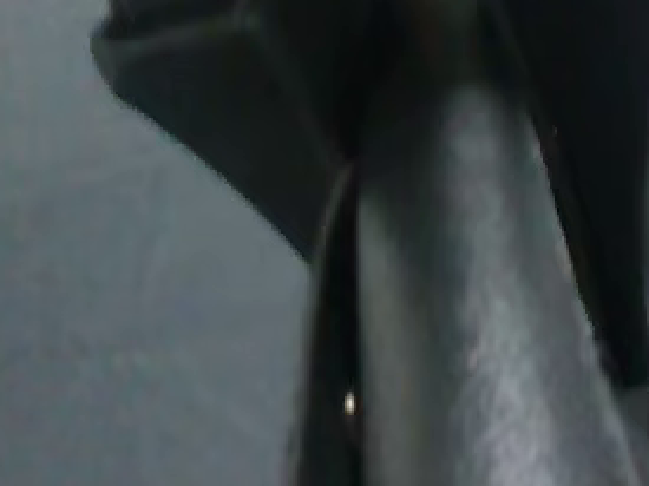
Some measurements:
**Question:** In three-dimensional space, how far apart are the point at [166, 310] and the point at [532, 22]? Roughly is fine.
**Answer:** Roughly 29cm.

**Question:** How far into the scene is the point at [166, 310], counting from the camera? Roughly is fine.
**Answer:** The point at [166, 310] sits about 44cm away.

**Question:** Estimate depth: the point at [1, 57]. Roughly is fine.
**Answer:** I'd estimate 53cm.

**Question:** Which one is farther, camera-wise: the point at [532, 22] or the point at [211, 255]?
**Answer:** I think the point at [211, 255].

